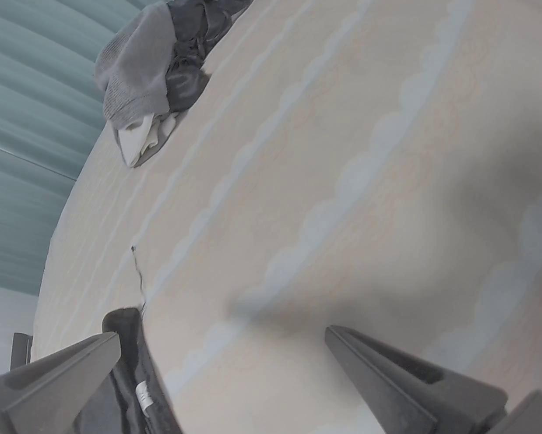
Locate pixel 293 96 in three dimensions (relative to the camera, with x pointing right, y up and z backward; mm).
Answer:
(19, 84, -152)

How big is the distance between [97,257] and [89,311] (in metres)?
0.086

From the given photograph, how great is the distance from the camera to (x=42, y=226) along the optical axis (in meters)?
1.233

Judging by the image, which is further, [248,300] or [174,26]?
[174,26]

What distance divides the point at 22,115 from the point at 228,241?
5.599 ft

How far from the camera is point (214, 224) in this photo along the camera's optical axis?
0.507 feet

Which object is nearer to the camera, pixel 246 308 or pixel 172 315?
pixel 246 308

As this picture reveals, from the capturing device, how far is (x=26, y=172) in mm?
968

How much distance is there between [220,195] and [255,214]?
3.9 centimetres

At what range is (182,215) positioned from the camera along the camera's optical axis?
18.1cm

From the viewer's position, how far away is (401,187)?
9.5 centimetres

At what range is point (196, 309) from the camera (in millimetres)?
137

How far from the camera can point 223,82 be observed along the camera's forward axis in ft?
0.739

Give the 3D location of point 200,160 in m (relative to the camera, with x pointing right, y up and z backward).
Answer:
(-0.062, 0.052, -0.194)

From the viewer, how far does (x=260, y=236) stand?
129mm

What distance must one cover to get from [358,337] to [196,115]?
0.250 meters

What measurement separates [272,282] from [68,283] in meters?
0.540

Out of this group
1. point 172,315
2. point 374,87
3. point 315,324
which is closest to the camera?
point 315,324

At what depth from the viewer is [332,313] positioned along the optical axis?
9.4cm

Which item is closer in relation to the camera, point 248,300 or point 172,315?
point 248,300

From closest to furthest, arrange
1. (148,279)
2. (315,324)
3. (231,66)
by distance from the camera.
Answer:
(315,324) < (148,279) < (231,66)

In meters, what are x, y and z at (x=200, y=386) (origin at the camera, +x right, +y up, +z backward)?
(-0.037, -0.102, -0.113)

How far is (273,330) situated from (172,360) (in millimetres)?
86
